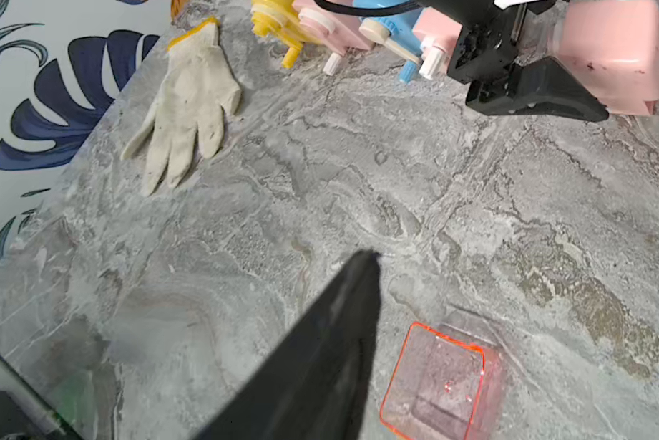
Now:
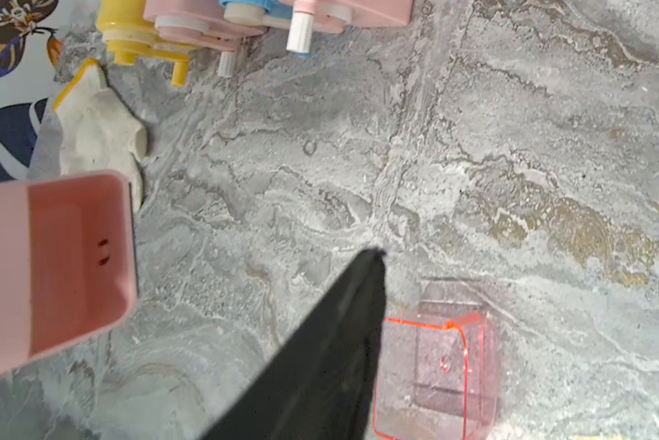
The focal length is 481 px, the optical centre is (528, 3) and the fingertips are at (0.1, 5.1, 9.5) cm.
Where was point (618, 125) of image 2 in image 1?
[655, 233]
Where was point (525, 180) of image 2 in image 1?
[563, 251]
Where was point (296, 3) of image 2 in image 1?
[431, 40]
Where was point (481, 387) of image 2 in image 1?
[477, 419]
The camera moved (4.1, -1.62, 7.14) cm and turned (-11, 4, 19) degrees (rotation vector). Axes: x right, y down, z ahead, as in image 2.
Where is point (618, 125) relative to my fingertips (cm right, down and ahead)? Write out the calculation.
Match in image 1: (655, 233)
Lens distortion: small, but non-square pixels can throw off triangulation
Depth by eye: about 26.5 cm
Right of the camera: about 5.0 cm
Down from the camera: about 6.3 cm
From the fingertips = (right, down, depth) - fingertips = (5.0, 6.3, 26.5) - (0.1, 5.1, 9.5) = (4.9, 1.2, 17.0) cm
Would the fingertips close on that exact spot? no
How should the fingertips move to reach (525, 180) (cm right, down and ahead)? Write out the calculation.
Match in image 1: (563, 251)
Lens distortion: small, but non-square pixels can throw off triangulation
Depth by eye: about 28.0 cm
Right of the camera: about -0.2 cm
Down from the camera: about 9.6 cm
From the fingertips = (right, down, depth) - fingertips = (-0.2, 9.6, 28.0) - (0.1, 5.1, 9.5) = (-0.3, 4.5, 18.5) cm
Would the fingertips close on that exact spot? no
